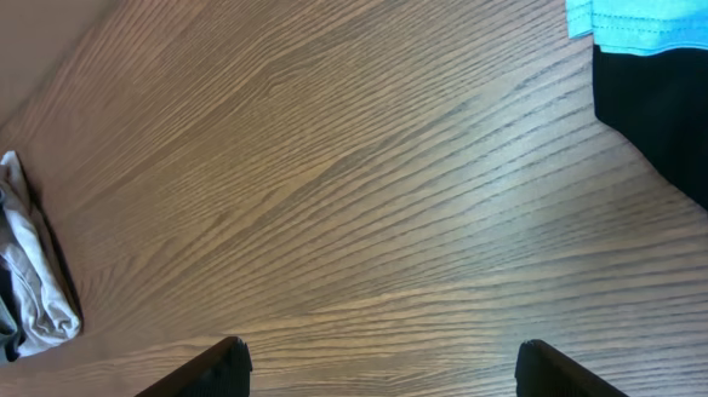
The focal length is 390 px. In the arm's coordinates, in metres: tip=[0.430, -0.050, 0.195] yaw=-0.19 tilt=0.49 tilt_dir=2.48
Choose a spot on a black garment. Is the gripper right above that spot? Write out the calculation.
Black garment: pixel (685, 97)
Where the gripper would land: (508, 211)
Error right in the picture ≈ 0.087 m
Error up in the picture ≈ 0.073 m
Picture right, in the arm's axes = (cos(yaw), sin(yaw)) = (cos(-0.19), sin(-0.19)) = (0.982, -0.189)
Picture up, in the arm's axes = (-sin(yaw), cos(yaw)) = (0.189, 0.982)
Move = error right × picture right + error up × picture up = 0.087 × (0.982, -0.189) + 0.073 × (0.189, 0.982) = (0.099, 0.055) m
Goal = tip + move = (0.430, -0.050) + (0.099, 0.055) = (0.529, 0.005) m
Distance to move = √(0.099² + 0.055²) = 0.113 m
Lined up (within 0.02 m)? 0.113 ≥ 0.02, so no
